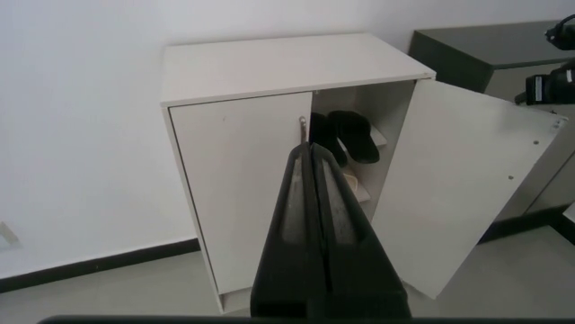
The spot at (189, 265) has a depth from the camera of 1.115 metres.
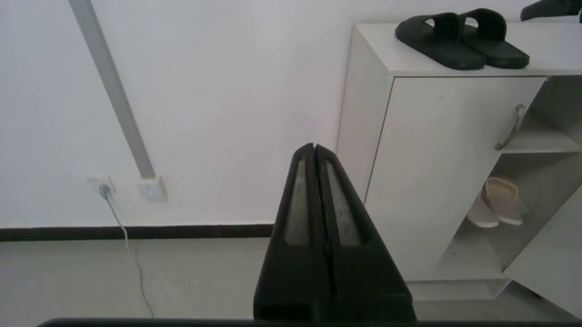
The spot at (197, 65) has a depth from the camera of 0.732 metres.
